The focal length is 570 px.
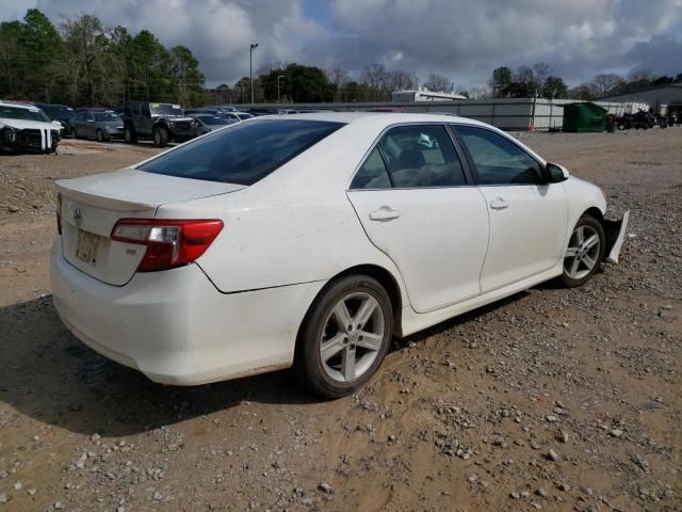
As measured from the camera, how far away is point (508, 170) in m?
4.26

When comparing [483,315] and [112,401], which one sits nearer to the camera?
[112,401]

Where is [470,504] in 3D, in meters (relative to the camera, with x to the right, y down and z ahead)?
(0.56, 1.07, 2.46)

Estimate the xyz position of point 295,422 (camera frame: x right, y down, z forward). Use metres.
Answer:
(-0.24, 0.89, 3.05)

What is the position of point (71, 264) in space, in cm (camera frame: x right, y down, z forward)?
(-148, 4, 312)

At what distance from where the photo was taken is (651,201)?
8.82 metres

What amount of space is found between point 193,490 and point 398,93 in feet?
192

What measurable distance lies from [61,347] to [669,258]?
569cm

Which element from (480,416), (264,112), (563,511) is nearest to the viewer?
(563,511)

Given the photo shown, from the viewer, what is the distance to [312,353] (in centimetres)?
300

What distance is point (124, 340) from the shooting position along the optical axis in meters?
2.69

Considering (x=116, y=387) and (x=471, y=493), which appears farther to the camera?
(x=116, y=387)

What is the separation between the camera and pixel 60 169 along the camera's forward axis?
1355 cm

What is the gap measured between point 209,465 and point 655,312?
371 centimetres

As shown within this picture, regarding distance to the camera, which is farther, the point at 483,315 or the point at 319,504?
the point at 483,315

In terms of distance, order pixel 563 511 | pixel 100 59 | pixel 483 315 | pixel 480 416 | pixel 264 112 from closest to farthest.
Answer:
pixel 563 511, pixel 480 416, pixel 483 315, pixel 264 112, pixel 100 59

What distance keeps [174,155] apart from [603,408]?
305 cm

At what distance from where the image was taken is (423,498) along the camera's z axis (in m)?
2.49

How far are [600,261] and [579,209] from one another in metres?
0.86

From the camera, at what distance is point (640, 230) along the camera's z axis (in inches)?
273

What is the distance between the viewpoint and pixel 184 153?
3.74 m

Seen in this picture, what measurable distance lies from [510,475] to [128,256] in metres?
2.05

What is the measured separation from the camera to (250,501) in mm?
2463
